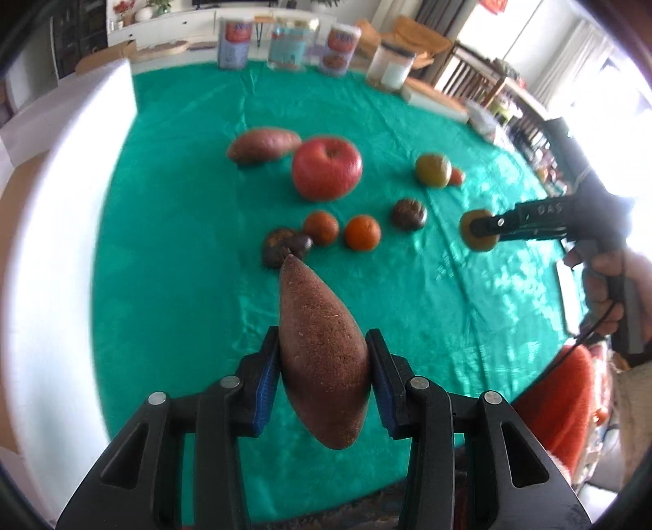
Relative to the camera, the point at (126,327) sits at a depth of 154 mm.
The depth of the green tablecloth located at (183,285) is 183 mm.
In this image, the depth of the red apple located at (327,168) is roughly 215 mm.
Comparing the reddish-brown sweet potato located at (318,326) with the point at (153,88), the object at greater depth is the point at (153,88).
